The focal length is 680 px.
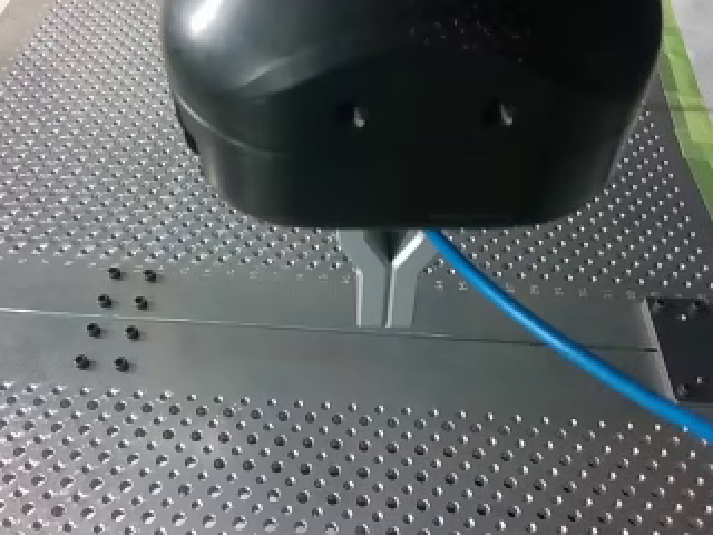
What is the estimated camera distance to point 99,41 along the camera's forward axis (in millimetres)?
809

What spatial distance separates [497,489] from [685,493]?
0.414ft

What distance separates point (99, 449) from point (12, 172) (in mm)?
328

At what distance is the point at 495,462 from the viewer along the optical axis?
474mm

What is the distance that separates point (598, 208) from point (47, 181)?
1.726 feet

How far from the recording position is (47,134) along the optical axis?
69.4cm

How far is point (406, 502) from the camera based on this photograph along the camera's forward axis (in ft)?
1.48

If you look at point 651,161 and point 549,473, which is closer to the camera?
point 549,473

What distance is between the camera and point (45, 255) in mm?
586

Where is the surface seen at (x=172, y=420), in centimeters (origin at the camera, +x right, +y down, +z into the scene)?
(-13.4, 11.1, 48.6)

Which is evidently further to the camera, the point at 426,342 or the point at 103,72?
the point at 103,72

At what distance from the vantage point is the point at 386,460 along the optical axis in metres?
0.47

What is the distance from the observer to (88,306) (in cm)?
55.0

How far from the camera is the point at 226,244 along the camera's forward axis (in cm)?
60.4

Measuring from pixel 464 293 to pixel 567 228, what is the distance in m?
0.13

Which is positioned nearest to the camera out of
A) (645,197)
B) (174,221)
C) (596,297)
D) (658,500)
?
(658,500)

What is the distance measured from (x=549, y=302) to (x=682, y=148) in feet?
0.88

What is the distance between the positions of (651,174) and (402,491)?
0.42 metres

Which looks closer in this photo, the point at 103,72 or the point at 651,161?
the point at 651,161

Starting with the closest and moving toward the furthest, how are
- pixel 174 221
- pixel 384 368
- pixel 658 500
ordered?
pixel 658 500
pixel 384 368
pixel 174 221

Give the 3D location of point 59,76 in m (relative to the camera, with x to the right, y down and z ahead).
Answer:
(-0.334, -0.214, 0.759)

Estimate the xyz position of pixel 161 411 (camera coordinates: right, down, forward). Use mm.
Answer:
(-143, 106, 490)

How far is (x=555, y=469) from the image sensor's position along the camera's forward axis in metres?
0.47
